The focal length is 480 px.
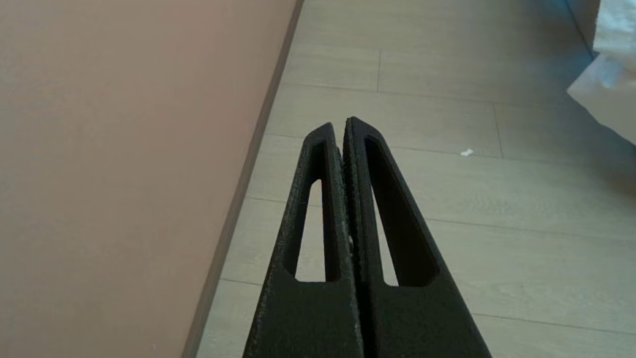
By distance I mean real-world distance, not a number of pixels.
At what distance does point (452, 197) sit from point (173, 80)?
26.69 inches

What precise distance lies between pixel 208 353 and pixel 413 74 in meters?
0.905

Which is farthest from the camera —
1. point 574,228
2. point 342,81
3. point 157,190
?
point 342,81

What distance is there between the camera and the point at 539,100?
127.2 cm

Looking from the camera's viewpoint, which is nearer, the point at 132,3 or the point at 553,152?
the point at 132,3

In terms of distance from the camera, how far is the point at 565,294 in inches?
35.77

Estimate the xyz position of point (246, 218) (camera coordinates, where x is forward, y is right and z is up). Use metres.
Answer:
(1.006, -0.151, -0.082)

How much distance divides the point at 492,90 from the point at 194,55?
907mm

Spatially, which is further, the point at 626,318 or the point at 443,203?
the point at 443,203

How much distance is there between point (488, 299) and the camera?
89.9 centimetres

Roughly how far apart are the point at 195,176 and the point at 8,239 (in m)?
0.396

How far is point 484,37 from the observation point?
4.790 ft

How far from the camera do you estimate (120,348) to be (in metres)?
0.540

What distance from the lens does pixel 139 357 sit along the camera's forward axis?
0.597 metres

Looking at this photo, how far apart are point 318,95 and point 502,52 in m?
0.578

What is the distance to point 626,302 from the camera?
900 millimetres

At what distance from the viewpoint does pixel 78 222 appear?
16.56 inches

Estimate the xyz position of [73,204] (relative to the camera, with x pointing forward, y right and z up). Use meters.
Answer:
(0.409, -0.213, -0.022)

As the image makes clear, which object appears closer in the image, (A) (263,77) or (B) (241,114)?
(B) (241,114)

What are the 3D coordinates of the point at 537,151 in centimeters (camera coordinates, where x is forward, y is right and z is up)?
(114.5, 51.4, 6.5)

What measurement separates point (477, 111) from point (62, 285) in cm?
107.3

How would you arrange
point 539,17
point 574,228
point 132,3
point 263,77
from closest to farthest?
point 132,3 < point 574,228 < point 263,77 < point 539,17

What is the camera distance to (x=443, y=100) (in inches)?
49.78
